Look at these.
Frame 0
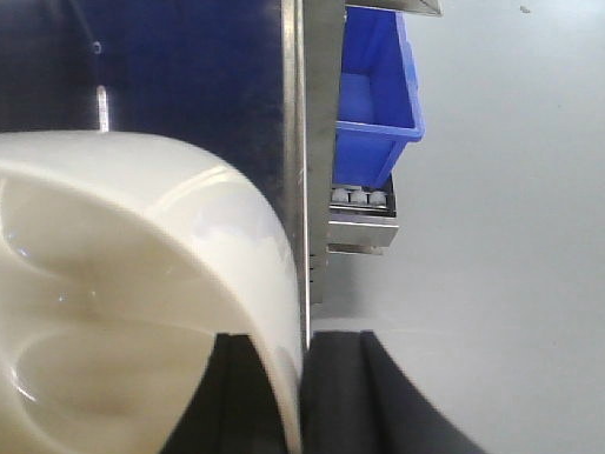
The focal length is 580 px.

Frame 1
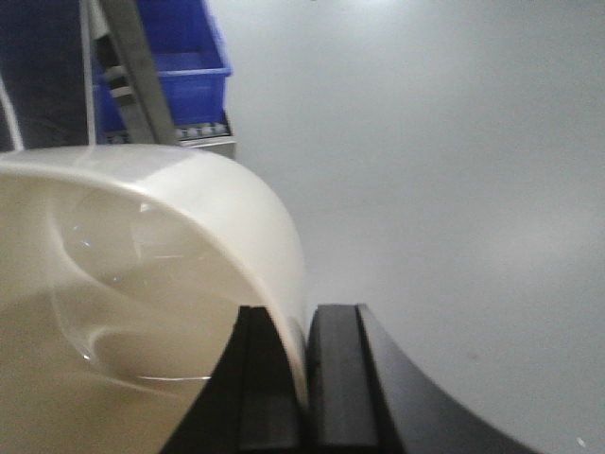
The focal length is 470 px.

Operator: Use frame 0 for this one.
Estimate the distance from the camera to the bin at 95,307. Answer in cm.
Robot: 17.5 cm
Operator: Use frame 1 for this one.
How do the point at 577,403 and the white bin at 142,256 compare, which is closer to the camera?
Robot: The white bin at 142,256
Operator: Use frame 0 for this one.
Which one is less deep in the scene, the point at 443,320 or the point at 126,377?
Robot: The point at 126,377
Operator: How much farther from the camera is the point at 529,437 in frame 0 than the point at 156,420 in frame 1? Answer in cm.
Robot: 97.0 cm
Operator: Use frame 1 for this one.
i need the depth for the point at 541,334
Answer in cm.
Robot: 103.5 cm
